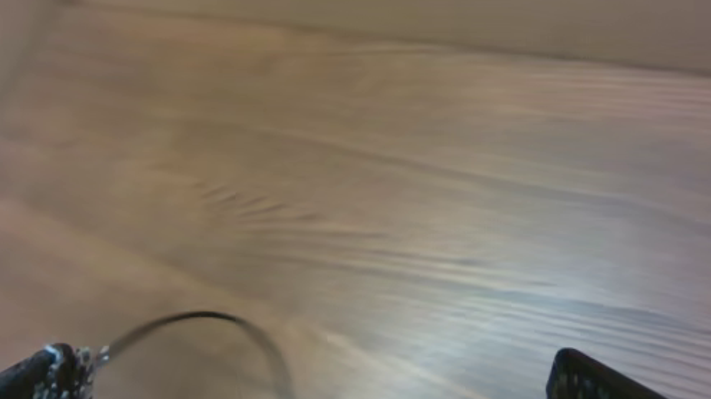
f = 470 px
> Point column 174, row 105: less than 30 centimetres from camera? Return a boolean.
False
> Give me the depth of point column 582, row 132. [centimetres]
51.0 centimetres
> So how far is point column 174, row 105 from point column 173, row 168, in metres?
0.106 metres
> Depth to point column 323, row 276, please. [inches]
20.6 inches
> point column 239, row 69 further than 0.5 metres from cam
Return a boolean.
True
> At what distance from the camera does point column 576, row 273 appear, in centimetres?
46.2 centimetres
